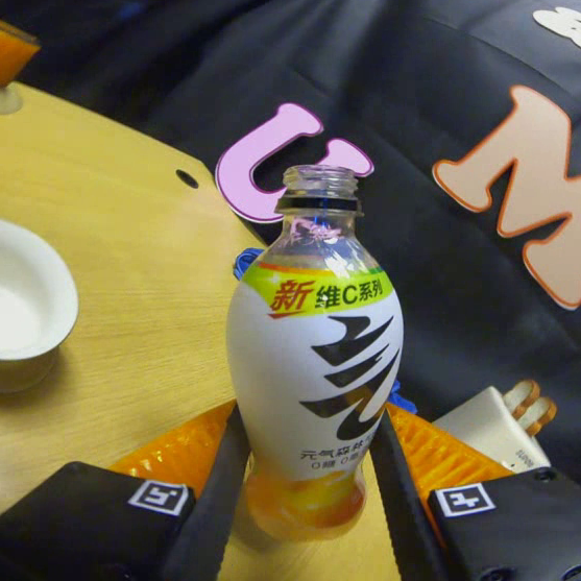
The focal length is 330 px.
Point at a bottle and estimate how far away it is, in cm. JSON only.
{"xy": [317, 314], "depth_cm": 8.9}
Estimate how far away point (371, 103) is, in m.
0.64
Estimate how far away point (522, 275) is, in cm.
49.3
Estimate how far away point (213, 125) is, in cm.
78.6
